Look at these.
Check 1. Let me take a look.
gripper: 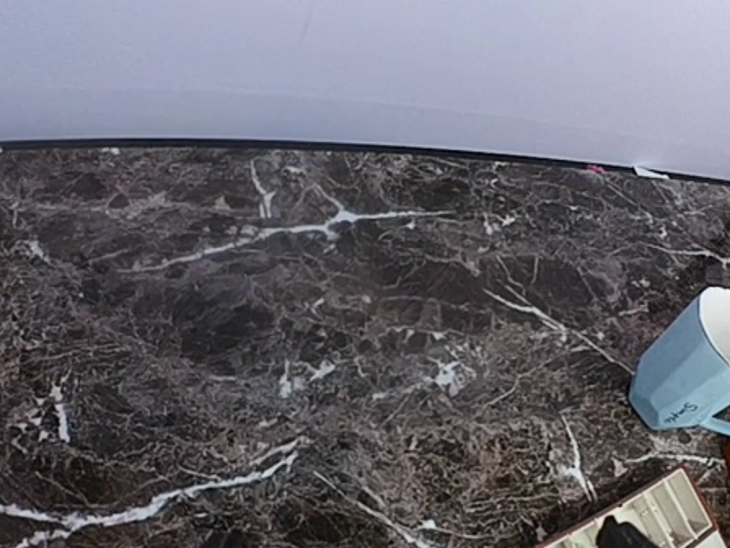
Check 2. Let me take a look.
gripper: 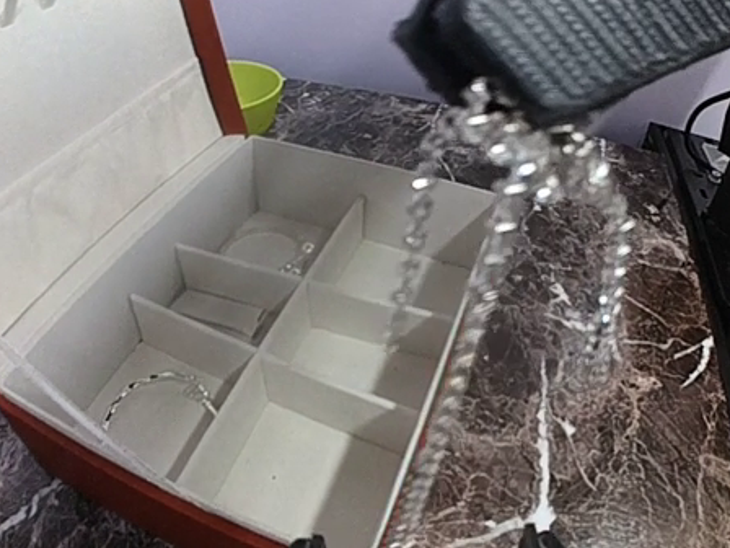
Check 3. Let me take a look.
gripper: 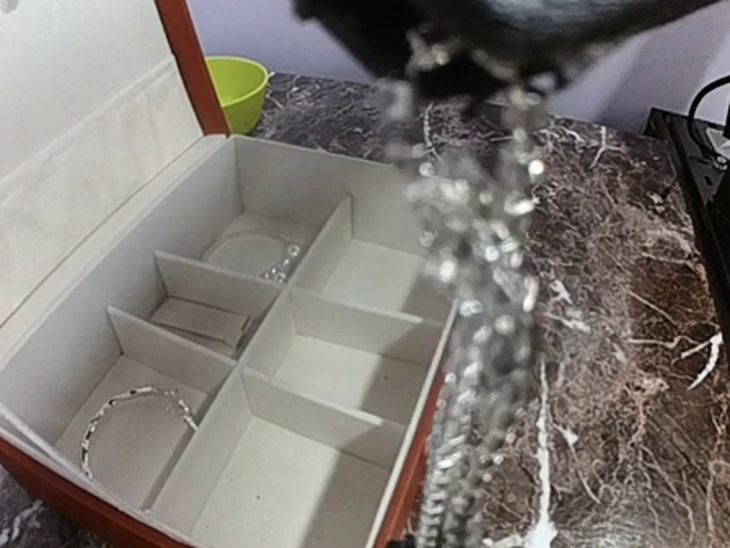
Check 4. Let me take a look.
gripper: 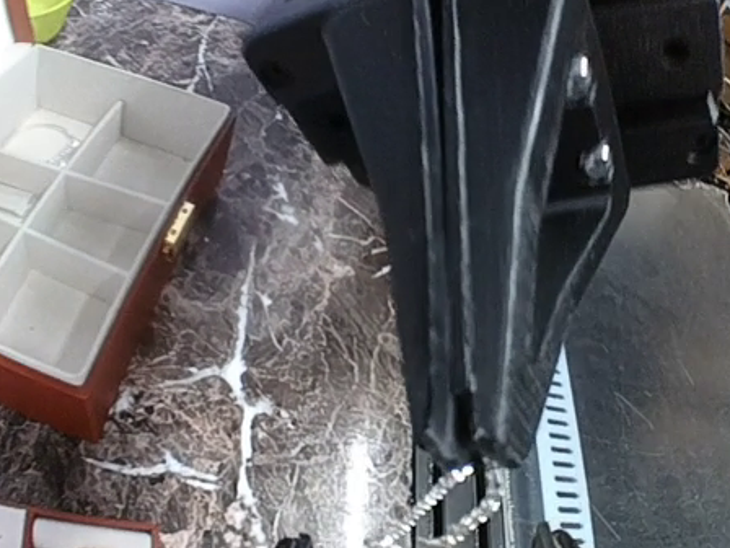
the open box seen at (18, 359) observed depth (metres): 0.215
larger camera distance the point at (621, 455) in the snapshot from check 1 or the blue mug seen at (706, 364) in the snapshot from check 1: point at (621, 455) in the snapshot from check 1
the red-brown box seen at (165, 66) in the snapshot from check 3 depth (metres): 0.301
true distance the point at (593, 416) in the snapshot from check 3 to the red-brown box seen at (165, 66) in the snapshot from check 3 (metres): 0.306
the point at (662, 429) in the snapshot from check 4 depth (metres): 0.394
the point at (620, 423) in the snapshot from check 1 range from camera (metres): 0.404
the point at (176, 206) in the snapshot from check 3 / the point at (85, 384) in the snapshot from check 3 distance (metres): 0.109
